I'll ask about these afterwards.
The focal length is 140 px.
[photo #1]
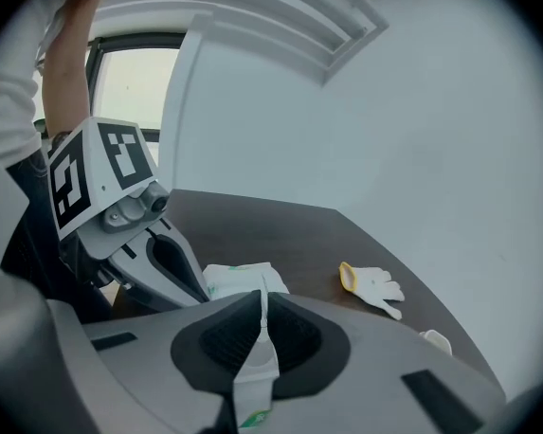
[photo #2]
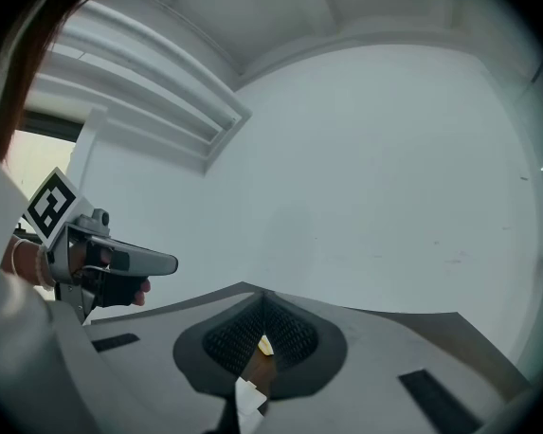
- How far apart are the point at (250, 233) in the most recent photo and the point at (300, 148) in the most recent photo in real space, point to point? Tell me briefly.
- 651 millimeters or so.
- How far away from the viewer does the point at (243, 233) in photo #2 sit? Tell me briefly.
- It's 993 millimeters away.
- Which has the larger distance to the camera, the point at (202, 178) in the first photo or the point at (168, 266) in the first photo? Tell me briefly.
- The point at (202, 178) in the first photo lies farther out.
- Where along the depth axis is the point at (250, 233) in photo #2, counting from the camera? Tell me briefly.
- That's 962 millimeters.
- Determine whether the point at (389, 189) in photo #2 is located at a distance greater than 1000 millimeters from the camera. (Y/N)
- N.
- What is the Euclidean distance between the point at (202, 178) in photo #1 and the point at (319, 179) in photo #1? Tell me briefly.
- Approximately 905 millimeters.
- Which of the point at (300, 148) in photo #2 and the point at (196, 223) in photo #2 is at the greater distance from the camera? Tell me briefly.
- The point at (196, 223) in photo #2 is the more distant one.
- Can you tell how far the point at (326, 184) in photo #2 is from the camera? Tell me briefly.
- It's about 758 millimeters away.
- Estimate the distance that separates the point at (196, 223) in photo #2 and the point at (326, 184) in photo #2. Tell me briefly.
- The distance is about 1169 millimeters.
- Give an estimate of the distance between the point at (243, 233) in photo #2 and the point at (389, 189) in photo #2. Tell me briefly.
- roughly 909 millimeters
